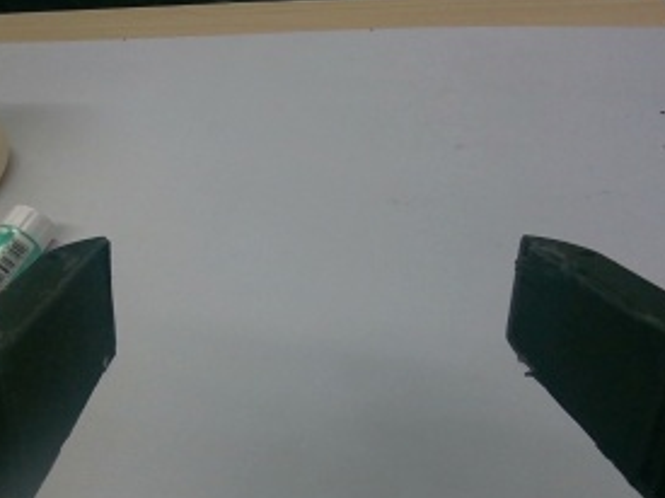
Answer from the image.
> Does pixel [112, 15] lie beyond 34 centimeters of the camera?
yes
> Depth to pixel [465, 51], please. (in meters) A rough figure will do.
0.34
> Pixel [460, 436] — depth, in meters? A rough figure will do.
0.19
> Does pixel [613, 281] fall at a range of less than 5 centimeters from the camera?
no
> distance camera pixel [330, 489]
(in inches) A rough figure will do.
7
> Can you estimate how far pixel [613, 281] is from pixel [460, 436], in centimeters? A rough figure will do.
12
